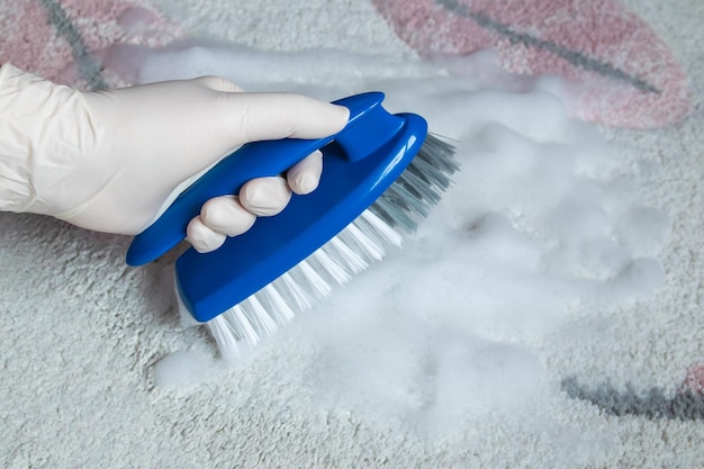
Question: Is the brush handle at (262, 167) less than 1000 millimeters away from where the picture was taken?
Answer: yes

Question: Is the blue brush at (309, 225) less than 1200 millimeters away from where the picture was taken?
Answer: yes

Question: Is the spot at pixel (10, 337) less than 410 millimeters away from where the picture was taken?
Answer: no

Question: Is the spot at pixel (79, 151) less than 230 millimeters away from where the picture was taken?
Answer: no

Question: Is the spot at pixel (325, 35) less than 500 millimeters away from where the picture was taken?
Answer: no

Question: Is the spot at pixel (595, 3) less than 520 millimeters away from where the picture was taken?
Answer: no

